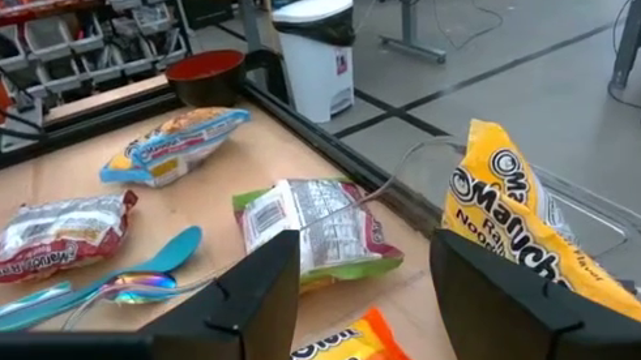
If the two vertical halves of the frame changed places, would the red snack packet at column 62, row 235 be found to the right of the centre line?
a) yes
b) no
Answer:
a)
If this picture were rotated 180 degrees, would the yellow packet at column 499, row 210 end up to the right or left of the red snack packet at column 62, row 235?
a) right
b) left
Answer:
b)
Suppose a sheet of paper hides the photo's left half. Would most of the yellow packet at column 499, row 210 be hidden?
a) yes
b) no
Answer:
b)
